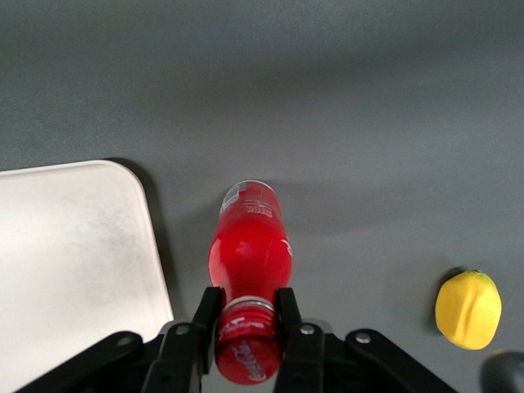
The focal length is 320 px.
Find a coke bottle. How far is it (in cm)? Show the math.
Position in the image: (250, 251)
Edge pixels: (212, 282), (287, 282)
Size in pixels = 287 - 212 = 75 px
Actual size ≈ 4.0 cm
Depth = focal length · actual size / size in pixels = 320 · 4.0 / 75 = 17.1 cm
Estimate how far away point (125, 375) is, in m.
0.10
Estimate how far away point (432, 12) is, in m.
0.26
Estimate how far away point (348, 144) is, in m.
0.29
